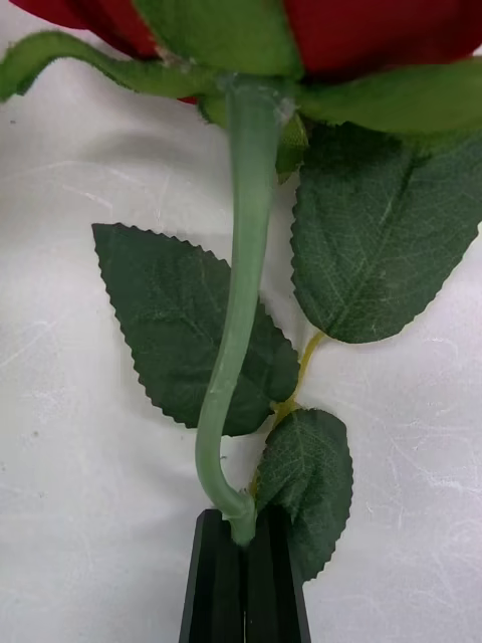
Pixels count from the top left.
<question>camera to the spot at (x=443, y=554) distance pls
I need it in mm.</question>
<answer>118 mm</answer>
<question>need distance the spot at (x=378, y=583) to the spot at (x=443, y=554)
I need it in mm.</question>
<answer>22 mm</answer>
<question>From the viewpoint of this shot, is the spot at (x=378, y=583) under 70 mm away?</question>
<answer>No</answer>
